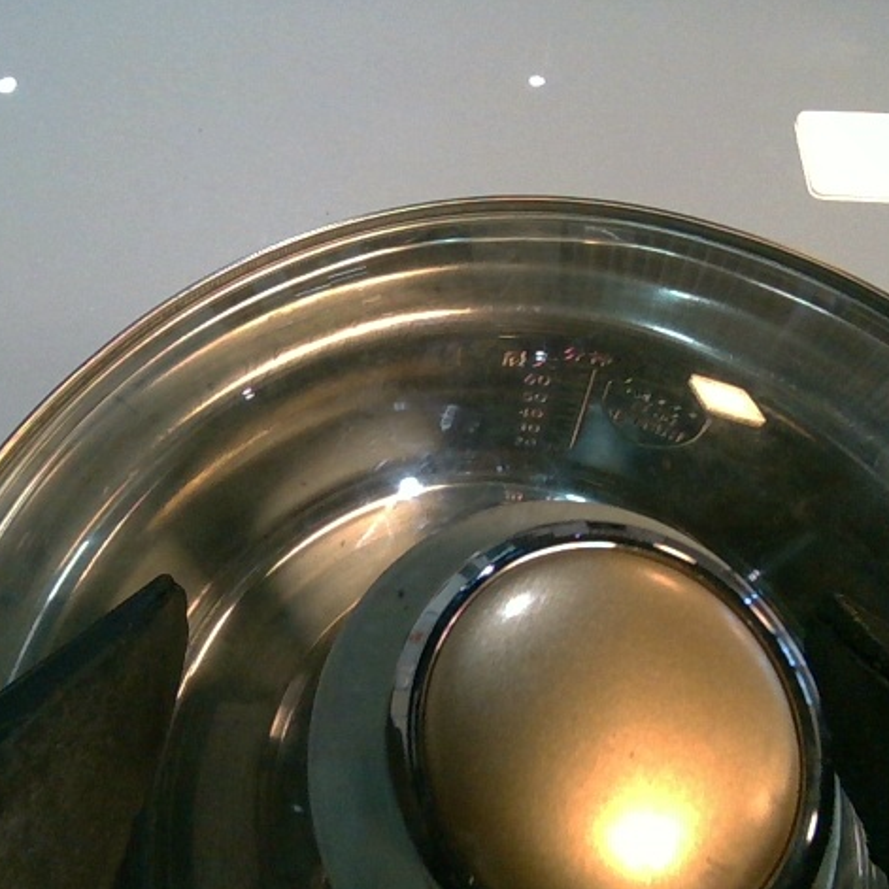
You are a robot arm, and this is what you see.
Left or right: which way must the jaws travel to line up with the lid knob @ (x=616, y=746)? right
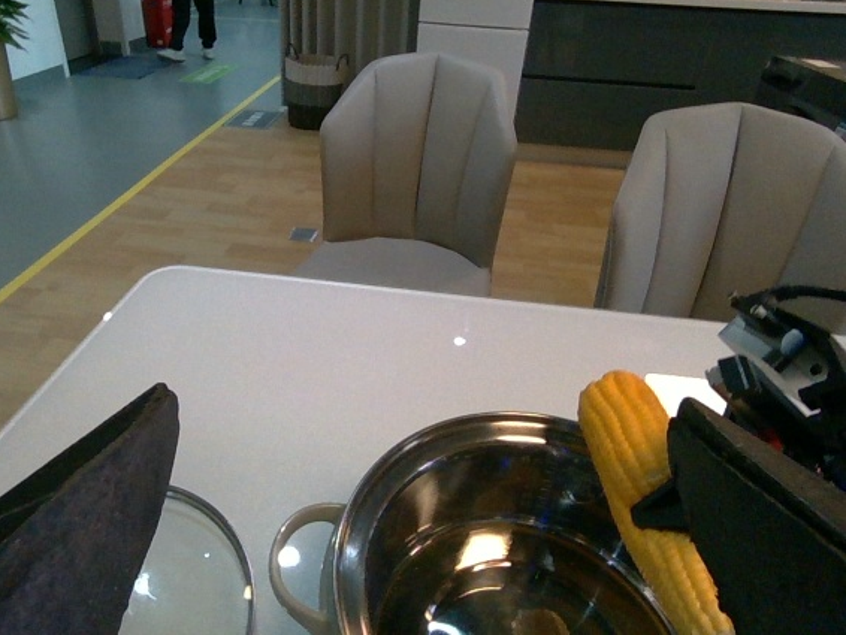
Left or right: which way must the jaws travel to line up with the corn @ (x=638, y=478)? right
